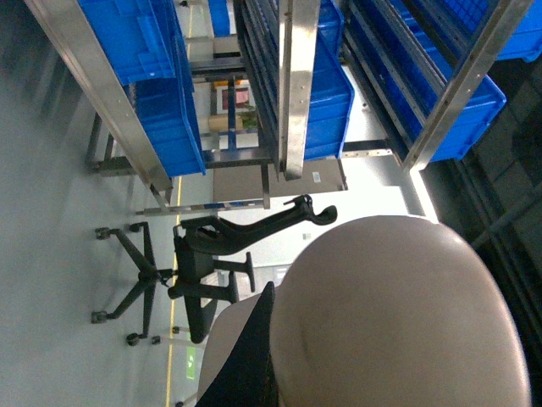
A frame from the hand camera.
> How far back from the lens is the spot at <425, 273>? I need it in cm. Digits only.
6.7
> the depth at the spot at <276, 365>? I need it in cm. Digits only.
7.2
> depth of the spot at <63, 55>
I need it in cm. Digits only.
83.1
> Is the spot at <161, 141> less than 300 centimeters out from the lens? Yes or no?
yes
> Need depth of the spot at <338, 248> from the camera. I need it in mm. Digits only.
76
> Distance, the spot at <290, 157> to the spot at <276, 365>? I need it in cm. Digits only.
135.9
